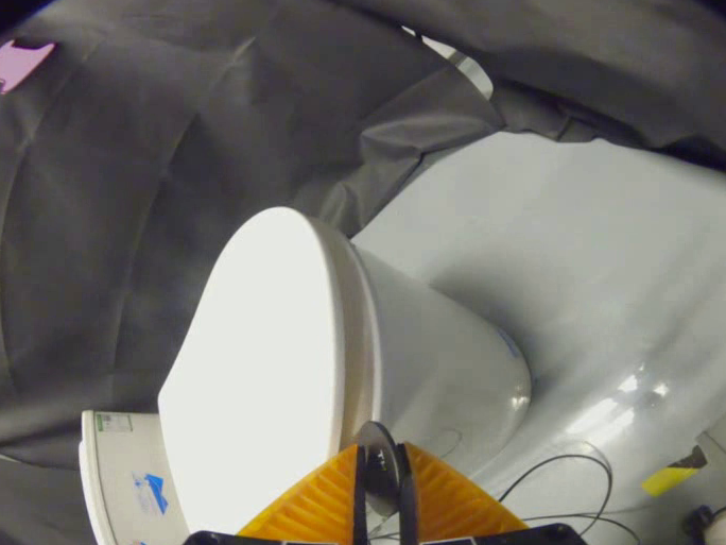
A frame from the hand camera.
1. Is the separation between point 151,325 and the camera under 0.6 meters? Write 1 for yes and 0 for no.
0
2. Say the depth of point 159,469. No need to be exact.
approx. 0.39 meters
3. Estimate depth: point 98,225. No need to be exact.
approx. 0.65 meters
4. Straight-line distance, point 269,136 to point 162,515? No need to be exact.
approx. 0.87 meters
